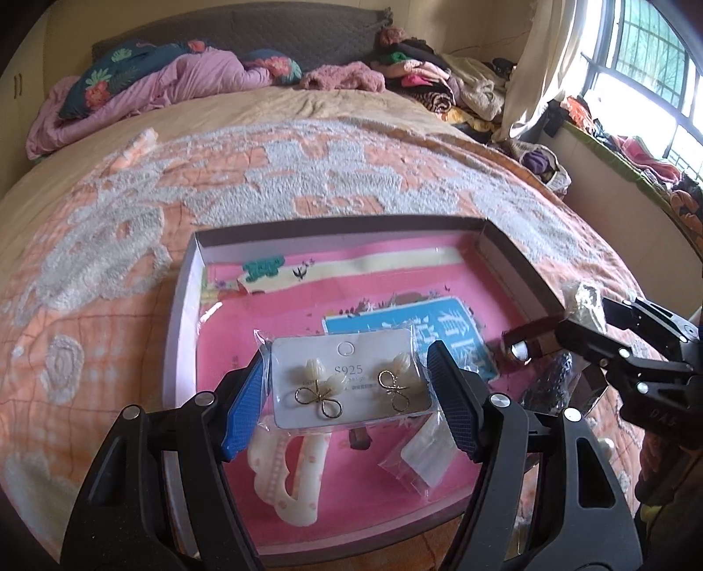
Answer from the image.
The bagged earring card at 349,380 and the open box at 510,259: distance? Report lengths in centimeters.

About 23.2 cm, straight-line.

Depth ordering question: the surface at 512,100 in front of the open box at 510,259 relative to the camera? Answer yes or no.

no

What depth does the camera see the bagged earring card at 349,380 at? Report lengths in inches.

4.1 in from the camera.

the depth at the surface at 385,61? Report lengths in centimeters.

Roughly 126.9 cm from the viewpoint.

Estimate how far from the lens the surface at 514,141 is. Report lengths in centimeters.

The surface at 514,141 sits about 122.8 cm away.

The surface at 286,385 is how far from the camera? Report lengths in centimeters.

Roughly 9.9 cm from the viewpoint.

